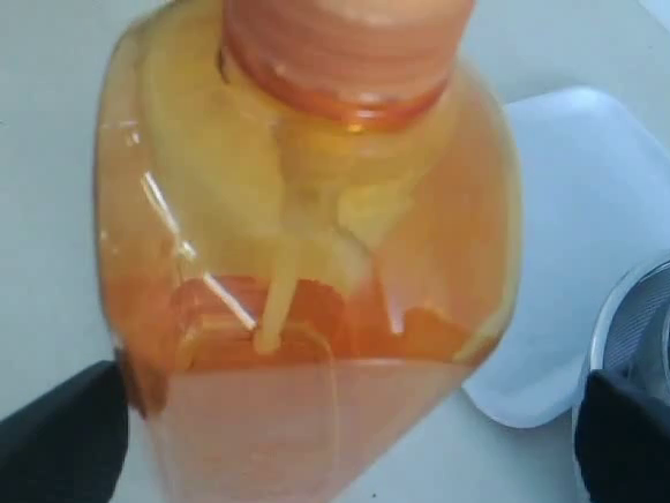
Is the white tray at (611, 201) left or right of the gripper, and by how much? 0.179 metres to the right
How much distance separates the camera from the white tray? 0.410 metres
